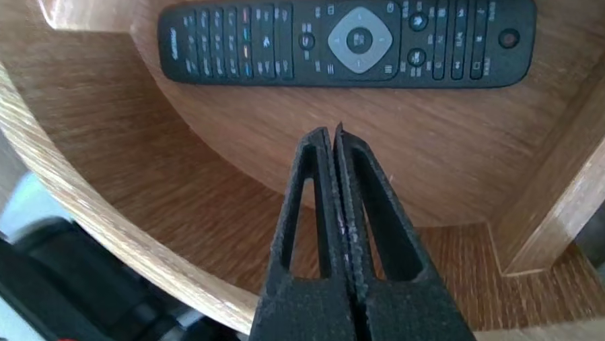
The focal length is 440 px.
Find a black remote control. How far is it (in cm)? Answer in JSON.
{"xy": [437, 38], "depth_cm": 21.5}
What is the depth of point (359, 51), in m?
0.230
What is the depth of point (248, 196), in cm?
26.8
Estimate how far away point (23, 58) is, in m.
0.224
